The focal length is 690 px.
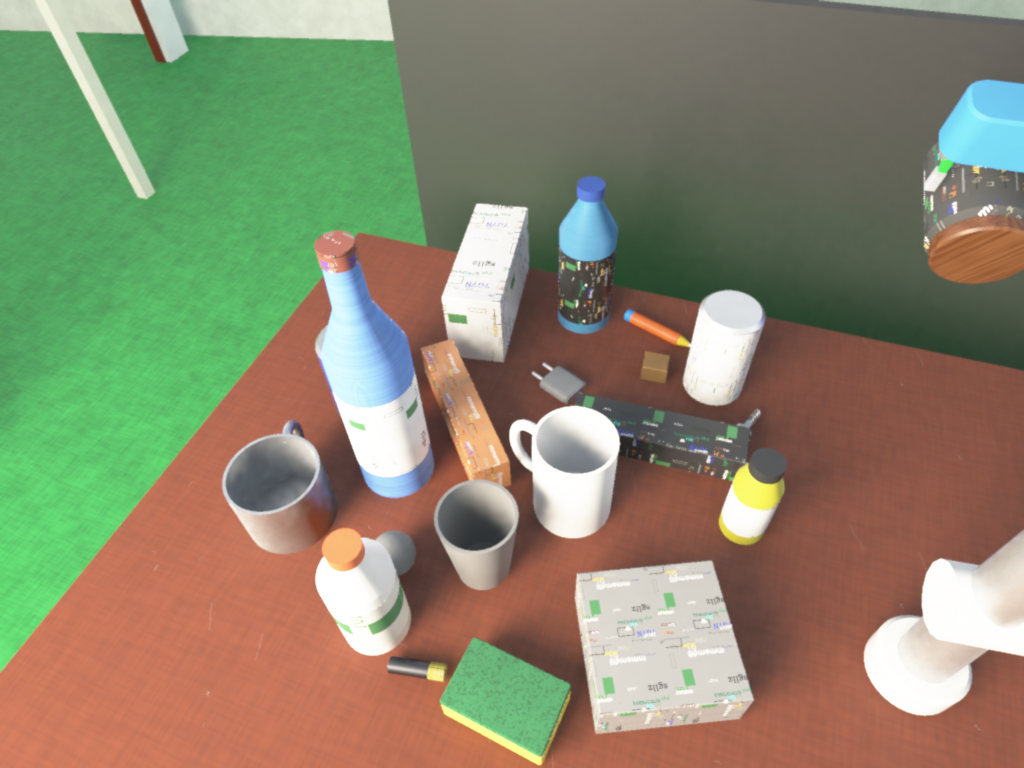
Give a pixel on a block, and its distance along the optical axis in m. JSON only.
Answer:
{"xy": [655, 367], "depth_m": 0.793}

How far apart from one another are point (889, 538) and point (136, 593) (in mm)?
730

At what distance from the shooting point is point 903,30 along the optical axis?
775 mm

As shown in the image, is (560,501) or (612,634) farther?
(560,501)

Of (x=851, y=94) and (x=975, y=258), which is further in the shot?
(x=851, y=94)

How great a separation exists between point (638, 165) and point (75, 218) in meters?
2.082

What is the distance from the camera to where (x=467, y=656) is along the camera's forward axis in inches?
22.72

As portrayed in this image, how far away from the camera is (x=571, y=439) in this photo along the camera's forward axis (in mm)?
682

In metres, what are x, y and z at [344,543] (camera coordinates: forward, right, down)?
(0.522, -0.127, 0.121)

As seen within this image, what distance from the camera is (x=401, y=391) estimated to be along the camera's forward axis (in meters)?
0.609

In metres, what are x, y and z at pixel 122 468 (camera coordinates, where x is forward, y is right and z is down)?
(1.612, -0.915, 0.199)

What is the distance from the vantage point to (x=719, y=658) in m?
0.547

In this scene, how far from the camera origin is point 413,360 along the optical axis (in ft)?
2.771

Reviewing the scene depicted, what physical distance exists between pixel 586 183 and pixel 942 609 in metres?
0.506

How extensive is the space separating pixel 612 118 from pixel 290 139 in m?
1.936

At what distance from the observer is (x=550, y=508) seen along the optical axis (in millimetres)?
652

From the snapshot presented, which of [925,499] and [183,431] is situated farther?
[183,431]

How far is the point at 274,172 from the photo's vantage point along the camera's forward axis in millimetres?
2418
